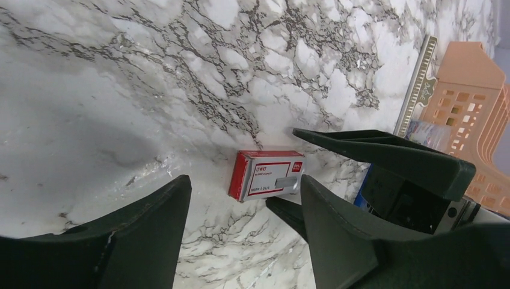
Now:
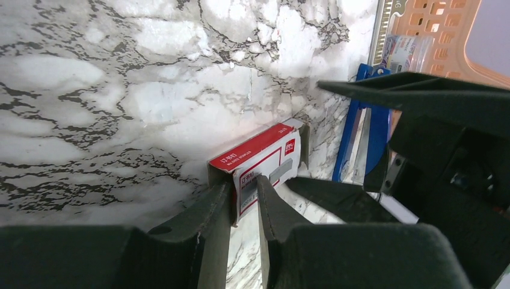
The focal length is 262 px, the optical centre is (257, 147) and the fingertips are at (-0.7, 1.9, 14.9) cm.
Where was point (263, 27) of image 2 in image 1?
[322, 75]
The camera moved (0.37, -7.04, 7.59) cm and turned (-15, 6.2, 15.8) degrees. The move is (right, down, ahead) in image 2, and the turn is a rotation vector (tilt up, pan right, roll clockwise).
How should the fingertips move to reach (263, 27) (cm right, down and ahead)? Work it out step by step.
Match in image 1: (322, 75)
Lens distortion: small
With the camera's turn undone = (322, 75) rotated by (15, -6.2, -15.8) degrees = (265, -17)
Shift in y = -17 - 27 = -44 px
Pixels from centre = -17 - 147 = -164 px
Depth = (focal length · move down - pixels from centre · move ahead) / shift = (262 · (-7.04) - (-164) · 7.59) / (-44) = (-1844.48 - (-1244.76)) / (-44) = -599.72 / (-44) = 13.6 cm
Right of the camera = (x - centre x) · depth / focal length = (263 - 257) · 13.6 / 262 = 0.3 cm
Down from the camera = (y - centre y) · depth / focal length = (27 - 147) · 13.6 / 262 = -6.2 cm
From the fingertips = (right, down, depth) - fingertips = (0.3, -6.2, 13.6) - (-0.7, 1.9, 14.9) = (1.0, -8.1, -1.3) cm
Between the fingers? no
